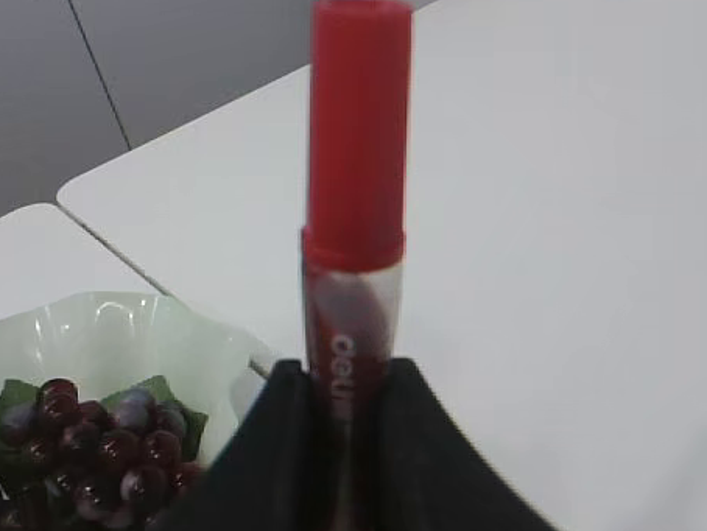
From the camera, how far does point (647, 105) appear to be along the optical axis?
1.984ft

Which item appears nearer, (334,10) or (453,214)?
(334,10)

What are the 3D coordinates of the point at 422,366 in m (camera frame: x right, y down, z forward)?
(0.038, 0.055, 0.418)

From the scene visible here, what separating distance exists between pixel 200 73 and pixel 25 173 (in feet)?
1.011

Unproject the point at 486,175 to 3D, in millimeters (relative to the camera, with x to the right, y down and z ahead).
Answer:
(100, -68, 569)

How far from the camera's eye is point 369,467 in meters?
0.108

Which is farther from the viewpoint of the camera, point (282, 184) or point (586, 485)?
point (282, 184)

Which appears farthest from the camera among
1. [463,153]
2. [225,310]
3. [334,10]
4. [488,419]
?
[463,153]

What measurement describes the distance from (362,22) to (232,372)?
30.6cm

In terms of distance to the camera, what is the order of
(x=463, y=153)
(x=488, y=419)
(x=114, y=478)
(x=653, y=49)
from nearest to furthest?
(x=114, y=478) → (x=488, y=419) → (x=463, y=153) → (x=653, y=49)

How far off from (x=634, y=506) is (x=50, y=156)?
38.68 inches

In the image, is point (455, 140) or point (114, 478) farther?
point (455, 140)

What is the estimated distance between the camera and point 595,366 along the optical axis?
39.4 centimetres

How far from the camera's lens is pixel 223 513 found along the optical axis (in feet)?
0.257

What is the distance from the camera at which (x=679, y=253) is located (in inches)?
17.80

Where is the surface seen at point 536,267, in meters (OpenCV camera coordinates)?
(0.112, 0.001, 0.468)

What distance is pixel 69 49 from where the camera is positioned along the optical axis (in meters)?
1.065

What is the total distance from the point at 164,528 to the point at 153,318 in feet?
1.178

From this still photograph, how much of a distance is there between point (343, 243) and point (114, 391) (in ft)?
1.196

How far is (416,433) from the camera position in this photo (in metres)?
0.094

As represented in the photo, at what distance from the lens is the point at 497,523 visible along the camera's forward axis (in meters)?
0.076

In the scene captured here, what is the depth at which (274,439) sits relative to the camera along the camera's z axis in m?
0.093

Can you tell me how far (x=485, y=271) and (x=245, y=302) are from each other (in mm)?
155
